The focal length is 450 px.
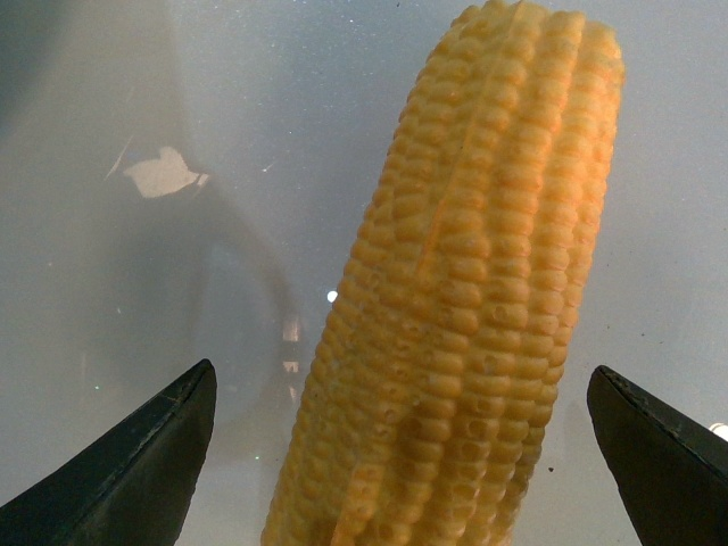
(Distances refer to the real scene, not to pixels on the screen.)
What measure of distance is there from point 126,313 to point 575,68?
0.410ft

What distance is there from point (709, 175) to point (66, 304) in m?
0.177

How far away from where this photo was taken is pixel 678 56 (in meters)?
0.112

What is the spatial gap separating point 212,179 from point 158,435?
0.073m

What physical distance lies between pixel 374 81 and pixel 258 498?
122 mm

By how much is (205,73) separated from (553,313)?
107 mm

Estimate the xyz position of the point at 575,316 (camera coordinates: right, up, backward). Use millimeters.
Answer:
(37, -7, -80)

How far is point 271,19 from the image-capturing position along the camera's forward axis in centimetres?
12.1

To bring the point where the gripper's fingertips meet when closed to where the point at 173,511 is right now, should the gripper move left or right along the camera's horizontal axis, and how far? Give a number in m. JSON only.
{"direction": "left", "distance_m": 0.043}

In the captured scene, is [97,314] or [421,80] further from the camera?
[97,314]

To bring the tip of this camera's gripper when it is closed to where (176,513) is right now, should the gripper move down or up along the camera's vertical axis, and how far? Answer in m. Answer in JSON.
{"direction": "down", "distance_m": 0.021}

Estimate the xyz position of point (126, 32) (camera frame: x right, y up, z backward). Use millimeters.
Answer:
(-64, 66, -121)

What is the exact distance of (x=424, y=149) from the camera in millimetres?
80

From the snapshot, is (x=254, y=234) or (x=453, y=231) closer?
(x=453, y=231)

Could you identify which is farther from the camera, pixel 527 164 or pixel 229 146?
pixel 229 146

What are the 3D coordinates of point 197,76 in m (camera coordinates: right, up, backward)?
(-0.045, 0.055, -0.122)

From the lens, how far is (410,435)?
74 mm

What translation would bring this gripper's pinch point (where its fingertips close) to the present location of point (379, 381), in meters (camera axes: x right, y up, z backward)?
(-0.005, 0.005, 0.024)

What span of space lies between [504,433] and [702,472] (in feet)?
0.098

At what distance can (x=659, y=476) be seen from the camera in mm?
79

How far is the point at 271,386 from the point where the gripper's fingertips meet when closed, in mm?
46

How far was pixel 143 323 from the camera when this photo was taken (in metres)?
0.129

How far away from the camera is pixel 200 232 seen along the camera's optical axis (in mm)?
126

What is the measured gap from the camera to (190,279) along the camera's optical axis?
5.03 inches

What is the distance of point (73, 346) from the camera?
0.130 metres
